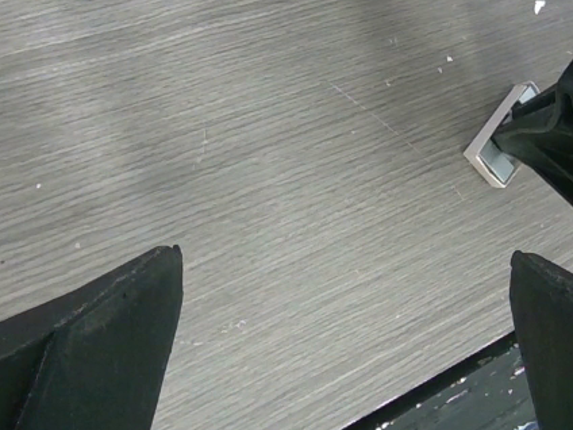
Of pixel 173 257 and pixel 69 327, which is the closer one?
pixel 69 327

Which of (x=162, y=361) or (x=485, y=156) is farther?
(x=485, y=156)

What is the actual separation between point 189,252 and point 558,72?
24.8 cm

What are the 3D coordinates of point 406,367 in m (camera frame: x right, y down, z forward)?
(0.070, 0.088, 0.338)

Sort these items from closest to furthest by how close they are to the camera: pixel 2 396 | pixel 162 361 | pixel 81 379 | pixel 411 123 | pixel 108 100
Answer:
pixel 2 396 < pixel 81 379 < pixel 162 361 < pixel 108 100 < pixel 411 123

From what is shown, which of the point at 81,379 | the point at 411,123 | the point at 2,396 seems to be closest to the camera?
the point at 2,396

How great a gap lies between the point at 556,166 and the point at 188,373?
212 mm

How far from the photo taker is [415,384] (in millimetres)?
342

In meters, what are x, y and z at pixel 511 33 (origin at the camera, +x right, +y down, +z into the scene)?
(0.133, -0.108, 0.328)

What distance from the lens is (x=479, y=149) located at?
32.2 cm

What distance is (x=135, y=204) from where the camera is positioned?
272 millimetres

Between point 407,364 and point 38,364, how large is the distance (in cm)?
28.0

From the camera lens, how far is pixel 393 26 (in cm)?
30.2

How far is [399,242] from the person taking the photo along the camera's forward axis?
0.323 m

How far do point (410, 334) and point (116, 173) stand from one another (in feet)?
0.602

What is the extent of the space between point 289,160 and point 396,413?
163 mm

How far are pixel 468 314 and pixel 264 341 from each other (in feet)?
0.423

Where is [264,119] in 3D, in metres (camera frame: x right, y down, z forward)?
(-0.010, -0.047, 0.286)

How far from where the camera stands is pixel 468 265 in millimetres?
343

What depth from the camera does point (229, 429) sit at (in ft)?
1.001

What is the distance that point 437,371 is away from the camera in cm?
34.6

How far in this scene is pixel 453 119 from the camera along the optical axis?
12.74 inches

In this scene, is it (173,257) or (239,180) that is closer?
(173,257)
